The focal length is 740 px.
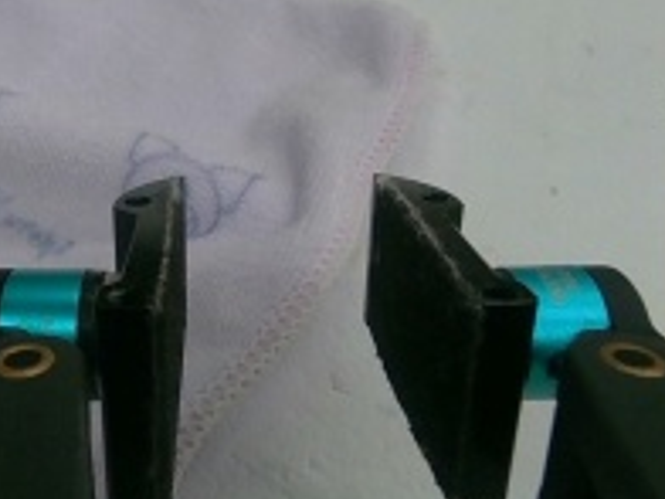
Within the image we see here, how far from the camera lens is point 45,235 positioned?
0.155m

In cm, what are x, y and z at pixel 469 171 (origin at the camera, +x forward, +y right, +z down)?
(19.0, 3.3, -2.0)

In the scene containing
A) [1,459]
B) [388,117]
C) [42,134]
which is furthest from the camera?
[388,117]

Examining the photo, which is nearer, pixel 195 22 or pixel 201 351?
pixel 201 351

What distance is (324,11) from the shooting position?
0.198 m

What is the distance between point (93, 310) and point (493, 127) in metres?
0.146

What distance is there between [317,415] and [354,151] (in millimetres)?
61

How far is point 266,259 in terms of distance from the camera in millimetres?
163

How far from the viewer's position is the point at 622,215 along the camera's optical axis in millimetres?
190

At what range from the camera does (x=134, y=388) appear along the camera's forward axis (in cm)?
7.3

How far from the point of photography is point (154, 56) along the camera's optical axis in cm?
18.5

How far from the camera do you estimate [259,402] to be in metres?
0.149

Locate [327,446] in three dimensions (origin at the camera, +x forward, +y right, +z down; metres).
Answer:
(0.148, -0.002, 0.038)

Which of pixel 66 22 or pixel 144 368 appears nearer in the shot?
pixel 144 368

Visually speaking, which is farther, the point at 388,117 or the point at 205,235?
the point at 388,117

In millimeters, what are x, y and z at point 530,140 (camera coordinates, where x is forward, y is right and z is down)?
(198, 49, -28)

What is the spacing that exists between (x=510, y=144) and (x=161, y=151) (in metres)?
0.089

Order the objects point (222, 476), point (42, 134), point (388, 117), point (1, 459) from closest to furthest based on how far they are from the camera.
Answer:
point (1, 459) → point (222, 476) → point (42, 134) → point (388, 117)

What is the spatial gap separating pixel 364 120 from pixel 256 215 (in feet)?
0.120

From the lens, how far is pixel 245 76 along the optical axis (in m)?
0.185

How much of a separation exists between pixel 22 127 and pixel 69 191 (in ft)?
0.065

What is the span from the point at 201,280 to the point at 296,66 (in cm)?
6.4

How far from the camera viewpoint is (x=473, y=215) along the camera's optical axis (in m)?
0.183
